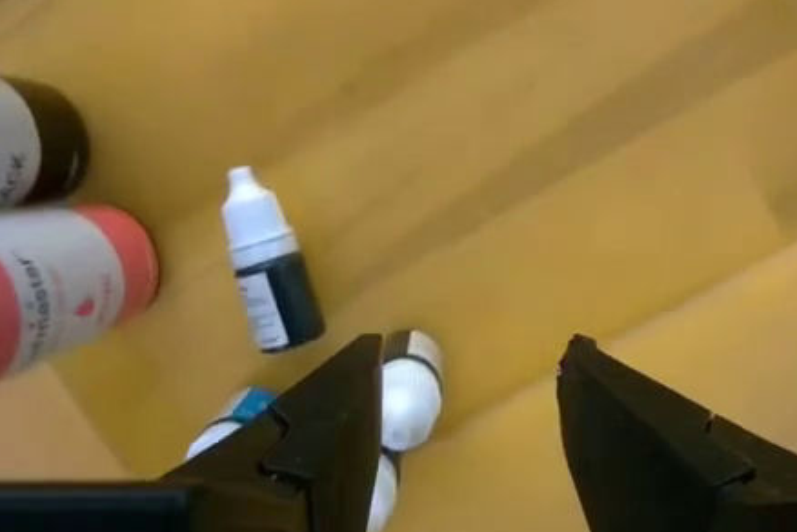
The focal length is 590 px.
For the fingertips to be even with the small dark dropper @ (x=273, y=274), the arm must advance 5cm.
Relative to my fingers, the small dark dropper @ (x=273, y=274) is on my left.
